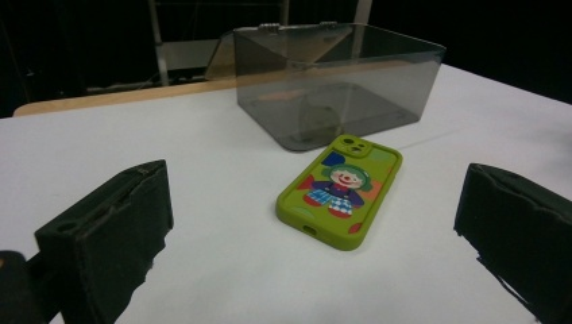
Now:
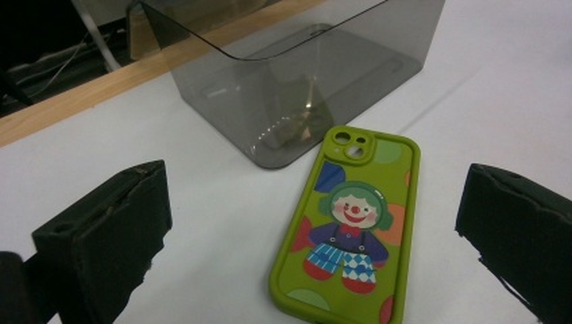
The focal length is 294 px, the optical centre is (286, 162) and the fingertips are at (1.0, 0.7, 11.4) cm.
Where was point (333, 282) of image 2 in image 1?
[322, 208]
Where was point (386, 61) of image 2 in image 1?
[393, 112]
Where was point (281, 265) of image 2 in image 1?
[288, 193]
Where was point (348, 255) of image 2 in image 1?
[336, 198]
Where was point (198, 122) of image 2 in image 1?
[245, 120]
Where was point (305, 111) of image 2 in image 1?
[326, 124]
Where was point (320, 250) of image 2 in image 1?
[317, 192]
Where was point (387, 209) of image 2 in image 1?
[370, 182]
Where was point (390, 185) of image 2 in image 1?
[375, 171]
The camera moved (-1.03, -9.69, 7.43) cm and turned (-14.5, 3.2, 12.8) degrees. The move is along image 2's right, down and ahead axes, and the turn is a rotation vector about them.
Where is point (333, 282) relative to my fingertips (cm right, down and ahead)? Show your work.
Same point in image 1: (322, 208)
Lens distortion: small
With the camera's turn undone = (322, 208) rotated by (14.5, -3.2, -12.8) degrees = (306, 126)
Disparity in y = 126 − 282 = -156 px
Pixels from centre = 126 − 162 = -36 px
Depth = (focal length × move down − pixels from centre × move ahead) / disparity = (294 × (-9.69) − (-36) × 7.43) / (-156) = (-2848.86 − (-267.48)) / (-156) = -2581.38 / (-156) = 16.5 cm
Right of the camera = (x − centre x) × depth / focal length = (333 − 286) × 16.5 / 294 = 2.6 cm
Down from the camera = (y − centre y) × depth / focal length = (282 − 162) × 16.5 / 294 = 6.7 cm
Offset = (right, down, depth) − fingertips = (2.6, 6.7, 16.5) − (1.0, 0.7, 11.4) = (1.6, 6.0, 5.1) cm
Between the fingers? no
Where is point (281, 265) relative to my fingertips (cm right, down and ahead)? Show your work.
Same point in image 1: (288, 193)
Lens distortion: small
With the camera's turn undone = (288, 193) rotated by (14.5, -3.2, -12.8) degrees = (270, 119)
Disparity in y = 119 − 265 = -146 px
Pixels from centre = 119 − 162 = -43 px
Depth = (focal length × move down − pixels from centre × move ahead) / disparity = (294 × (-9.69) − (-43) × 7.43) / (-146) = (-2848.86 − (-319.49)) / (-146) = -2529.37 / (-146) = 17.3 cm
Right of the camera = (x − centre x) × depth / focal length = (281 − 286) × 17.3 / 294 = -0.3 cm
Down from the camera = (y − centre y) × depth / focal length = (265 − 162) × 17.3 / 294 = 6.1 cm
Offset = (right, down, depth) − fingertips = (-0.3, 6.1, 17.3) − (1.0, 0.7, 11.4) = (-1.3, 5.4, 5.9) cm
Between the fingers? no
